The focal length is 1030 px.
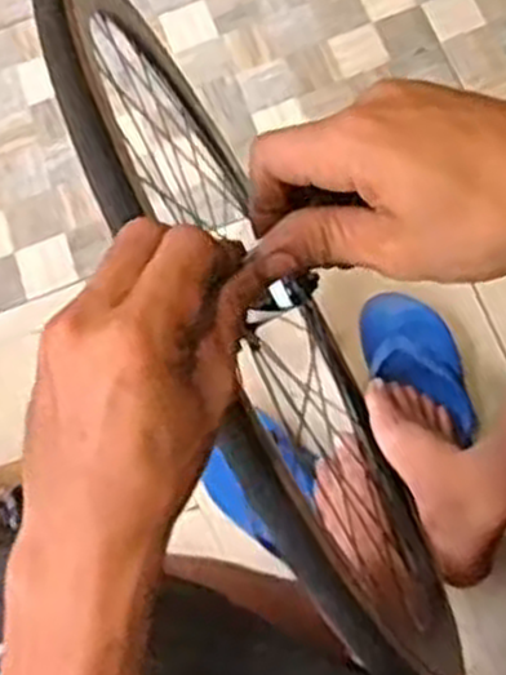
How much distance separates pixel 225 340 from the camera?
16.38 inches

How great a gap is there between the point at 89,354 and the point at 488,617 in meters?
0.830

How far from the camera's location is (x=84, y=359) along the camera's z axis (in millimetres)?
376

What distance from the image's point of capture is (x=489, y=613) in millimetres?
1097

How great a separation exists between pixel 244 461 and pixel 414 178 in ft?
0.789

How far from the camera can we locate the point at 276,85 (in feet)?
4.279

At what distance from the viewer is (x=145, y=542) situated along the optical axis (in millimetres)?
390

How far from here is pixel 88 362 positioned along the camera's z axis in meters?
0.375

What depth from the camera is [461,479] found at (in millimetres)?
966

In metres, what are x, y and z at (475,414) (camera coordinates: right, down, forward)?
(0.247, 0.084, 1.152)

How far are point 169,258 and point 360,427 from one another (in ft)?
2.486

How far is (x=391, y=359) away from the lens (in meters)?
1.135

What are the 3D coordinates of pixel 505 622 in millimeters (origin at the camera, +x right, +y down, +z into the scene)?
(256, 284, 1081)

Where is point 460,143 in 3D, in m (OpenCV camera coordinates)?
(0.074, -0.069, 0.358)

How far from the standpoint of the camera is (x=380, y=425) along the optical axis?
1097 mm
